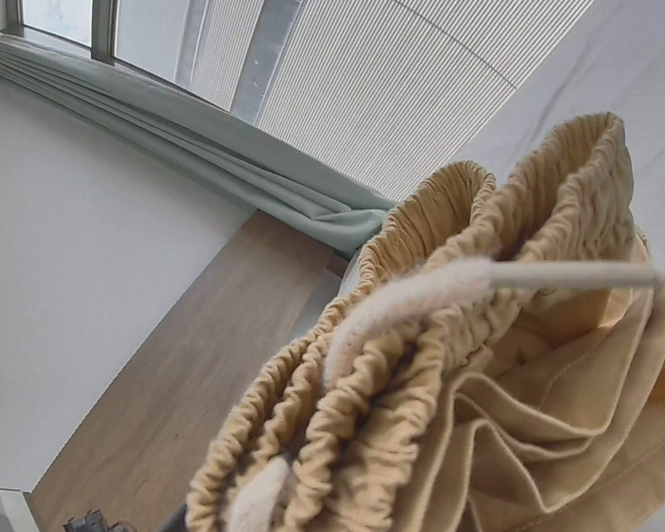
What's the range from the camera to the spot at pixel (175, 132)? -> Approx. 119.6 cm.
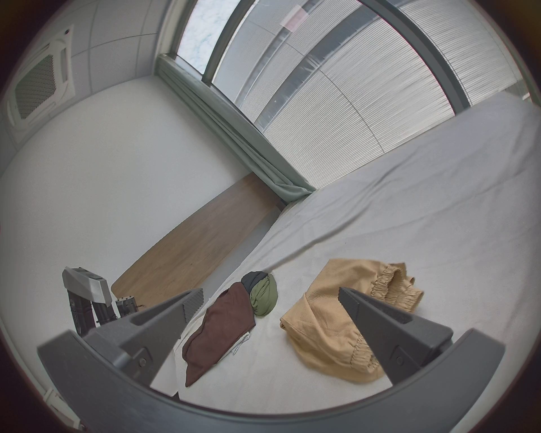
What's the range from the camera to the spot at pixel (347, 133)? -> Approx. 85.5 cm.
